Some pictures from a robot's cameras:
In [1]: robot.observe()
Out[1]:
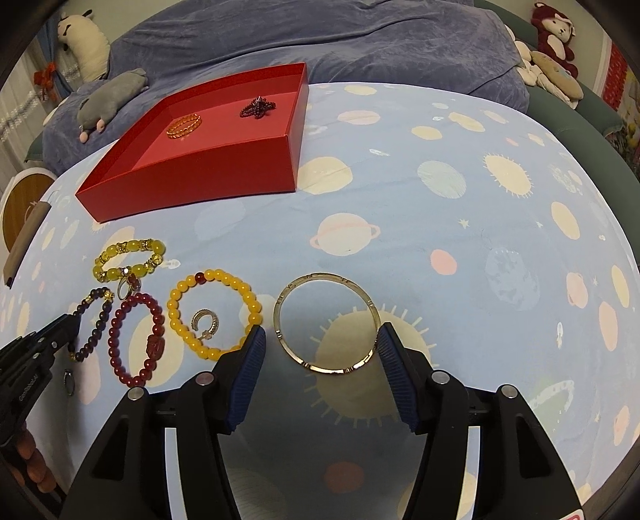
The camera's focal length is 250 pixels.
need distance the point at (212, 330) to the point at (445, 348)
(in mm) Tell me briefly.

About 133mm.

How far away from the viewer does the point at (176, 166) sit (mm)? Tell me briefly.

Looks like 150mm.

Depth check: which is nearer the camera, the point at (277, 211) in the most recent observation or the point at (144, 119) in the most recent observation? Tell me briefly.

It's the point at (277, 211) in the most recent observation.

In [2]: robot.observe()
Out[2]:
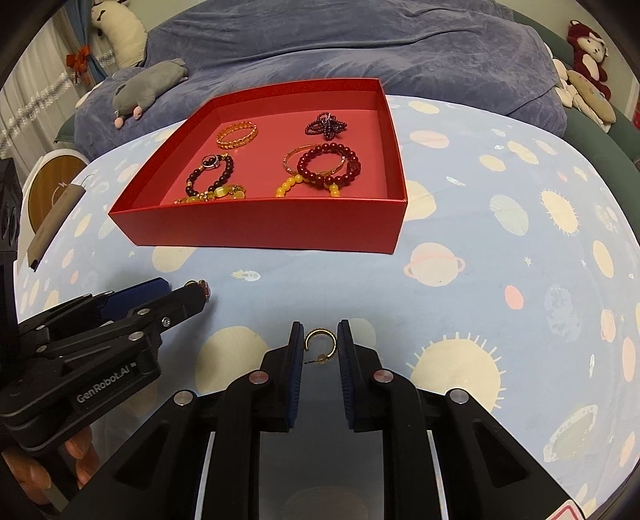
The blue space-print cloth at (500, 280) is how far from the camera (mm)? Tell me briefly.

Roughly 145mm from the viewpoint.

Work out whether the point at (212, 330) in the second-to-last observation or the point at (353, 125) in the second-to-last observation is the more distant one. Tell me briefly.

That would be the point at (353, 125) in the second-to-last observation.

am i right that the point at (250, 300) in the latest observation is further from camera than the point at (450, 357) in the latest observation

Yes

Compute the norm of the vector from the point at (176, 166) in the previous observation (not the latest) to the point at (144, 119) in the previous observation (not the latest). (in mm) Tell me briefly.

218mm or so.

